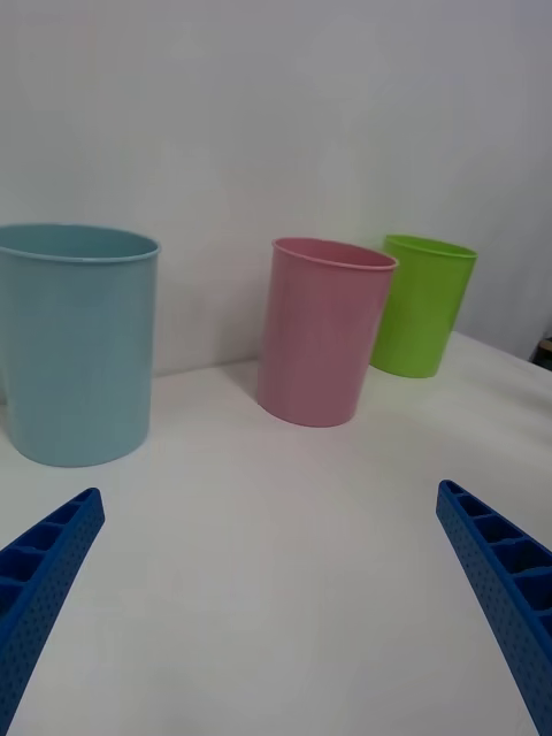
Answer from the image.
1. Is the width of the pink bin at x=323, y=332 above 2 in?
yes
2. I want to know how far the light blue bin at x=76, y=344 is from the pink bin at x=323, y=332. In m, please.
approximately 0.258 m
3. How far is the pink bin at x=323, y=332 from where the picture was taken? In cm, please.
approximately 51.0 cm
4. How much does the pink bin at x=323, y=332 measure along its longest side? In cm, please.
approximately 25.9 cm
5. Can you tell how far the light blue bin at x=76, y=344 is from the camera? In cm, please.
approximately 38.9 cm
